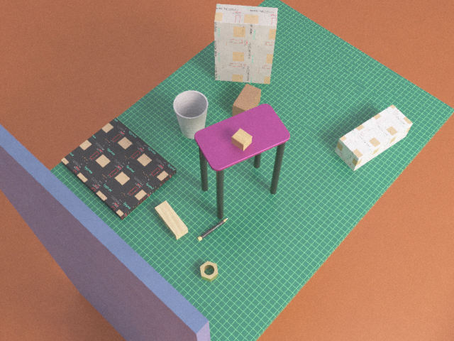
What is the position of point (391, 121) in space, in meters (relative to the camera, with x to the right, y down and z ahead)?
(0.427, -0.128, 1.376)

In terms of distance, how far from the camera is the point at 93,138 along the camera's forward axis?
1392 millimetres

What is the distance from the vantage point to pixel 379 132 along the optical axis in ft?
4.456

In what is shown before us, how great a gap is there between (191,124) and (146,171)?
166 mm

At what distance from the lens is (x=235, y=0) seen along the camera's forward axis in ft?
9.089

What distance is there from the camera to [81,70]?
2.522 m

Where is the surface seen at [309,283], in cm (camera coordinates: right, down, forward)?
(31.4, 42.9, 200.6)

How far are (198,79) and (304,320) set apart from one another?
3.211 ft

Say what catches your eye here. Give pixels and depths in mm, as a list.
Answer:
- cup [191, 109]: 1411 mm
- nut [206, 266]: 1225 mm

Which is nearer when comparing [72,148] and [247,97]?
[247,97]

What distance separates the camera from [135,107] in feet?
4.824

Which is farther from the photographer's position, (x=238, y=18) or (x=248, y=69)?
(x=248, y=69)

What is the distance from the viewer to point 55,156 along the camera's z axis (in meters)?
2.280

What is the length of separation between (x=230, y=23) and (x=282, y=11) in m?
0.399

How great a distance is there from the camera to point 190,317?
0.588 meters

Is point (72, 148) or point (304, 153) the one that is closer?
point (304, 153)

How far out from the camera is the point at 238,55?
142.5 centimetres

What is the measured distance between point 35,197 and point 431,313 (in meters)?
1.616
